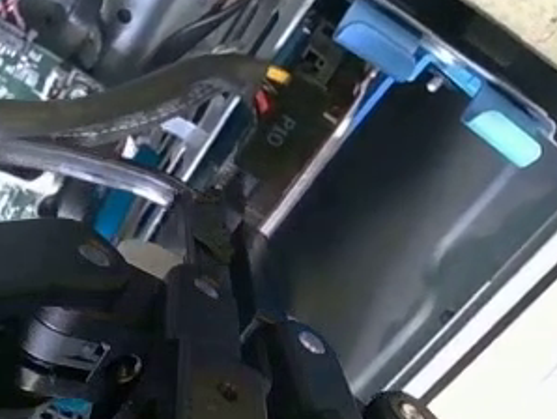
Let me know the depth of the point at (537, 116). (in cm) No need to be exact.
16
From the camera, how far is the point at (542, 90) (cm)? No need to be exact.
16
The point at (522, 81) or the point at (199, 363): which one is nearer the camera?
point at (199, 363)
